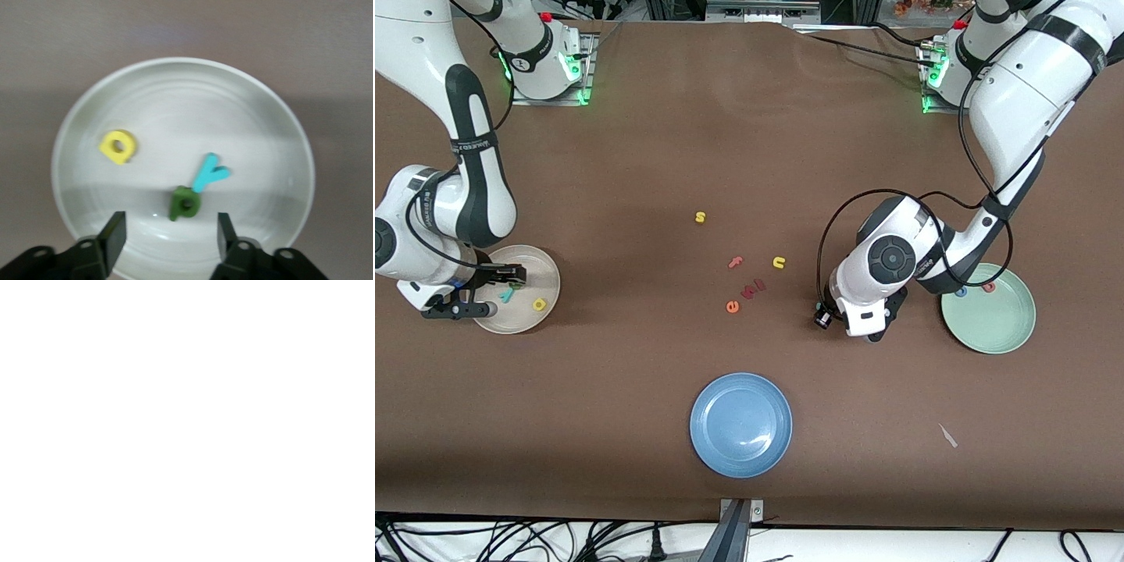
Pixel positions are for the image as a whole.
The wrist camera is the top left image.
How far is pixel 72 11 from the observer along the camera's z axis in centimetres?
16.3

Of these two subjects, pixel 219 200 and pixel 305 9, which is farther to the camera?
pixel 219 200

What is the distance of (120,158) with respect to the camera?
0.18m

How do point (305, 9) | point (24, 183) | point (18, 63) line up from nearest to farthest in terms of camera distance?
point (305, 9) < point (18, 63) < point (24, 183)

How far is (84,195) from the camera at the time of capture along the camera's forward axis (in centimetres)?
19.0

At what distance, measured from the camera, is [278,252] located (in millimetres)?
106

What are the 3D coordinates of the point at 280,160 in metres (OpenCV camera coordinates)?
(0.072, 0.015, 0.174)

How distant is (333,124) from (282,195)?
0.07m

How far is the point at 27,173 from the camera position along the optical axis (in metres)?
0.20

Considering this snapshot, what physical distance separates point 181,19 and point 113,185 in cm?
14.2

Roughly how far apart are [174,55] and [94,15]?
0.06m

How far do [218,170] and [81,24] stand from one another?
151 mm

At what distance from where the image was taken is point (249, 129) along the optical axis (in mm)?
173

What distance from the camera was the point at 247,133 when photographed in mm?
174

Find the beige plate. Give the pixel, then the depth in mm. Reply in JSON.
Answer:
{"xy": [174, 98], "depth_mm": 169}

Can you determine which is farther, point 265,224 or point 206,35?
point 265,224

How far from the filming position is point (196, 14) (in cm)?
15.9

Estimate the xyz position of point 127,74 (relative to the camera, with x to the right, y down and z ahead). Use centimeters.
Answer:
(-4.0, -4.4, 15.0)
